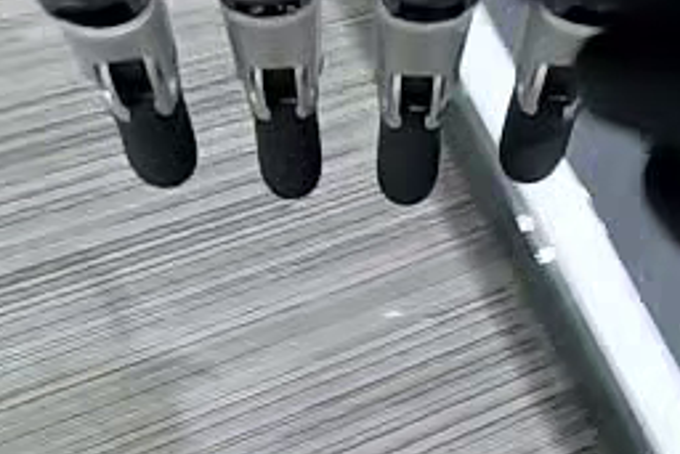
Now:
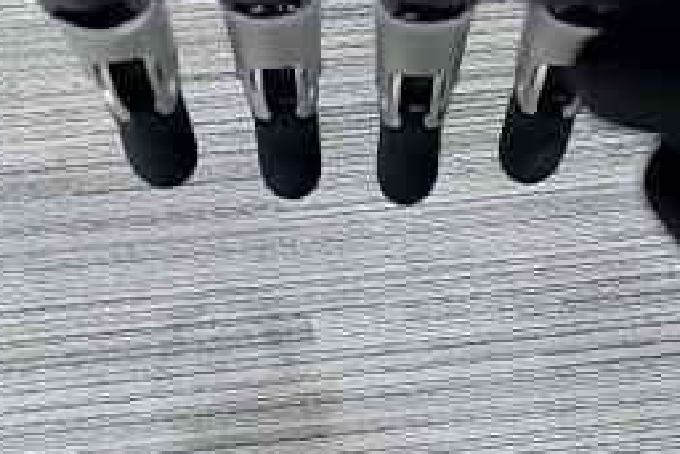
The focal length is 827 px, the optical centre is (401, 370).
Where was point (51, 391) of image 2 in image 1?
out of view
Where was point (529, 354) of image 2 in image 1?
out of view
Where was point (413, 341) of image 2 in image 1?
out of view
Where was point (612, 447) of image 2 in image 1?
out of view
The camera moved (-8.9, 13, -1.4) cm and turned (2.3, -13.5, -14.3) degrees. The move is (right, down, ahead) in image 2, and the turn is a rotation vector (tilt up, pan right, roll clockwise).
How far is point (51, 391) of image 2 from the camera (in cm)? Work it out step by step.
In image 1: out of view, so can't triangulate
Estimated depth ≈ 61.2 cm
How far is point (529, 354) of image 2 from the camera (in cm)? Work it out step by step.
In image 1: out of view, so can't triangulate
Estimated depth ≈ 63.4 cm
